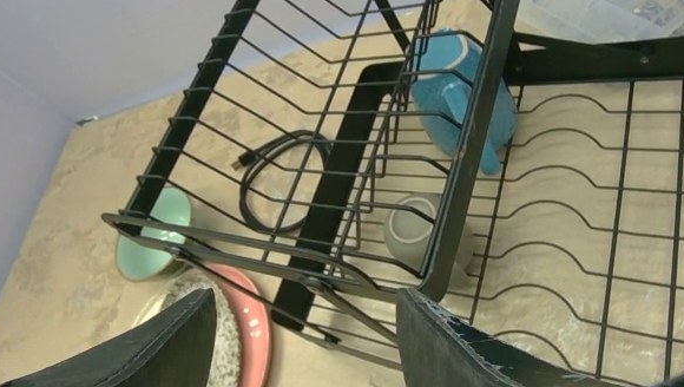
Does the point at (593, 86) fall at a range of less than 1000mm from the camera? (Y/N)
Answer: Y.
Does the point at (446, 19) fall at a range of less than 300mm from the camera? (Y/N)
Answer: N.
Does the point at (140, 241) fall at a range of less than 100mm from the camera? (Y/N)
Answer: N.
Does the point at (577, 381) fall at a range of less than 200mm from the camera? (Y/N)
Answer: Y.
